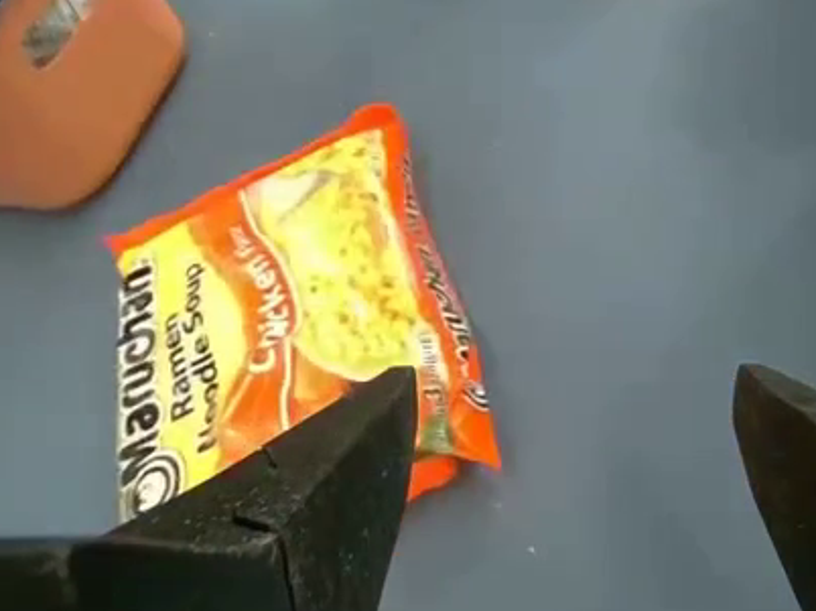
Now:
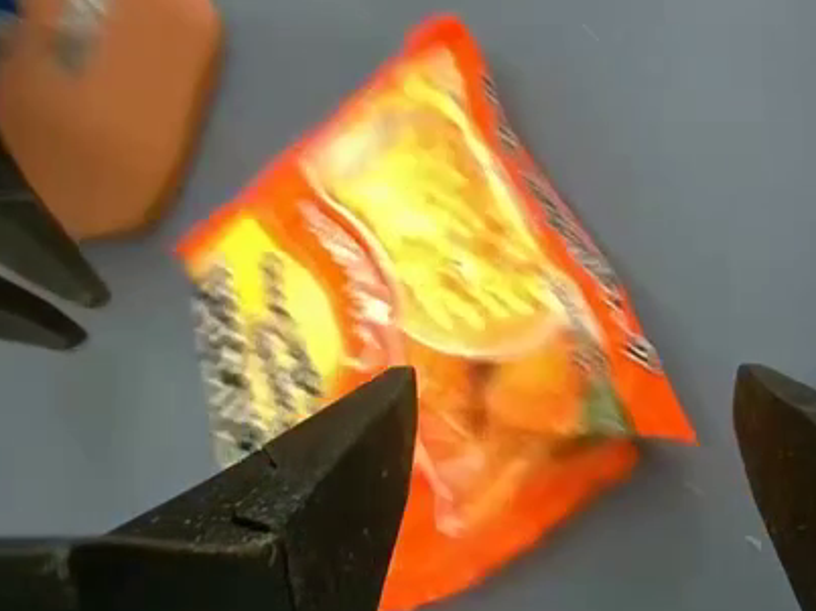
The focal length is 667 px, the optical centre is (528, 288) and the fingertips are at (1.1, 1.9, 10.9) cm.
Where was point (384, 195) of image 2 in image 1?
[304, 239]
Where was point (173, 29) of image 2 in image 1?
[143, 42]
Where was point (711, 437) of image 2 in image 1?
[513, 468]
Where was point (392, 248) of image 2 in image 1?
[302, 282]
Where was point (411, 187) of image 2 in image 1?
[328, 237]
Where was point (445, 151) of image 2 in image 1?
[361, 214]
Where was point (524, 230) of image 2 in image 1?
[408, 288]
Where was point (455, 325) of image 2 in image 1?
[341, 352]
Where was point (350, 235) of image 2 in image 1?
[269, 264]
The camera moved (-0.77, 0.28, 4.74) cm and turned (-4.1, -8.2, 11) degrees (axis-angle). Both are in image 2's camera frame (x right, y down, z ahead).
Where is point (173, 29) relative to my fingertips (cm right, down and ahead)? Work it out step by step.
Same point in image 1: (143, 42)
Lens distortion: small
With the camera's turn undone = (143, 42) rotated by (4.1, 8.2, -11) degrees = (212, 73)
Shift in y = 73 - 29 = 44 px
Pixels from centre = 73 - 288 = -215 px
Depth = (focal length * move down - pixels from centre * move ahead) / shift = (667 * 0.28 - (-215) * 4.74) / 44 = (186.76 - (-1019.1)) / 44 = 1205.86 / 44 = 27.4 cm
Right of the camera ≈ -14.7 cm
Down from the camera ≈ -10.8 cm
From the fingertips = (right, down, depth) - fingertips = (-14.7, -10.8, 27.4) - (1.1, 1.9, 10.9) = (-15.8, -12.7, 16.5) cm
If I closed now, would that point be between the fingertips? no
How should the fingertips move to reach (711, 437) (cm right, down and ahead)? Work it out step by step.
Same point in image 1: (513, 468)
Lens distortion: small
With the camera's turn undone = (513, 468) rotated by (4.1, 8.2, -11) degrees = (638, 410)
Shift in x = 638 - 711 = -73 px
Pixels from centre = 638 - 528 = 110 px
Depth = (focal length * move right - pixels from centre * move ahead) / shift = (667 * (-0.77) - 110 * 4.74) / (-73) = (-513.59 - 521.4) / (-73) = -1034.99 / (-73) = 14.2 cm
Right of the camera = (x - centre x) * depth / focal length = (711 - 528) * 14.2 / 667 = 3.9 cm
Down from the camera = (y - centre y) * depth / focal length = (437 - 288) * 14.2 / 667 = 3.2 cm
From the fingertips = (right, down, depth) - fingertips = (3.9, 3.2, 14.2) - (1.1, 1.9, 10.9) = (2.8, 1.3, 3.3) cm
If I closed now, would that point be between the fingertips? no
